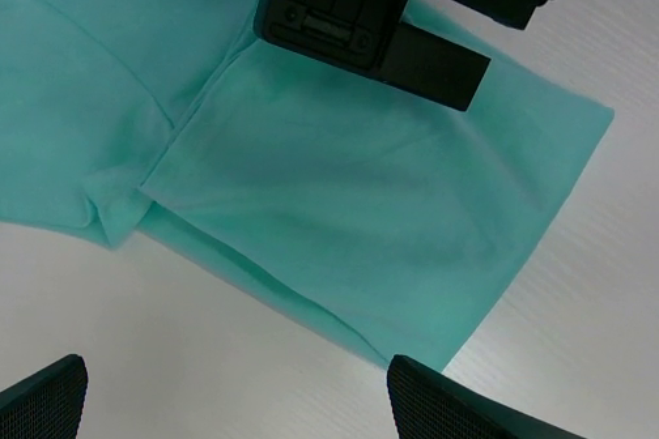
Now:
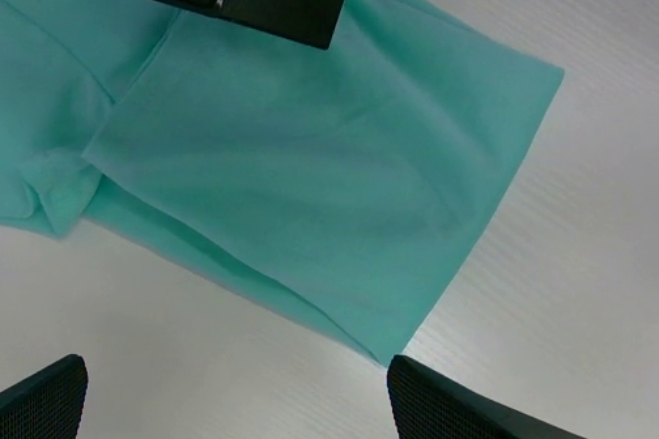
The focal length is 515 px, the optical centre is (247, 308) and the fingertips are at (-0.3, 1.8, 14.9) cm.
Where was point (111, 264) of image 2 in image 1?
[159, 276]
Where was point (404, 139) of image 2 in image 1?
[447, 170]
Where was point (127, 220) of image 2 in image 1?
[177, 236]
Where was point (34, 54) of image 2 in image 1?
[102, 76]
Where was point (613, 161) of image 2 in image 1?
out of view
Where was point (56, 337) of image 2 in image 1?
[91, 339]
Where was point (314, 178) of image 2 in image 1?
[356, 205]
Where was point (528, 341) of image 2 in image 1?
[571, 369]
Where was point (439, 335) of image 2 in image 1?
[480, 358]
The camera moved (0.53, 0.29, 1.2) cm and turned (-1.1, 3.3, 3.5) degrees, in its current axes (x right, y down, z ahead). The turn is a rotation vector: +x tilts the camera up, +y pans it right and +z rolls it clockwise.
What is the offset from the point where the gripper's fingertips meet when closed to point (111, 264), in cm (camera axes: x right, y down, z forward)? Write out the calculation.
Same point in image 1: (159, 276)
Lens distortion: small
Without the rotation = (159, 276) rotated by (1.1, -3.3, -3.5) degrees = (126, 272)
Parallax in x = 126 − 111 = 15 px
Pixels from centre = 126 − 247 = -121 px
Depth = (focal length × move right − pixels from centre × move ahead) / parallax = (515 × 0.53 − (-121) × 1.2) / 15 = (272.95 − (-145.2)) / 15 = 418.15 / 15 = 27.9 cm
Right of the camera = (x − centre x) × depth / focal length = (111 − 247) × 27.9 / 515 = -7.4 cm
Down from the camera = (y − centre y) × depth / focal length = (264 − 308) × 27.9 / 515 = -2.4 cm
From the fingertips = (right, down, depth) − fingertips = (-7.4, -2.4, 27.9) − (-0.3, 1.8, 14.9) = (-7.1, -4.2, 13.0) cm
Between the fingers? no
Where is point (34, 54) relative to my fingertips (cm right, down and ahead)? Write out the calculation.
Same point in image 1: (102, 76)
Lens distortion: small
Without the rotation = (102, 76) rotated by (1.1, -3.3, -3.5) degrees = (53, 70)
Parallax in x = 53 − 34 = 19 px
Pixels from centre = 53 − 247 = -194 px
Depth = (focal length × move right − pixels from centre × move ahead) / parallax = (515 × 0.53 − (-194) × 1.2) / 19 = (272.95 − (-232.8)) / 19 = 505.75 / 19 = 26.6 cm
Right of the camera ≈ -11.1 cm
Down from the camera ≈ -13.3 cm
From the fingertips = (right, down, depth) − fingertips = (-11.1, -13.3, 26.6) − (-0.3, 1.8, 14.9) = (-10.8, -15.1, 11.7) cm
Between the fingers? no
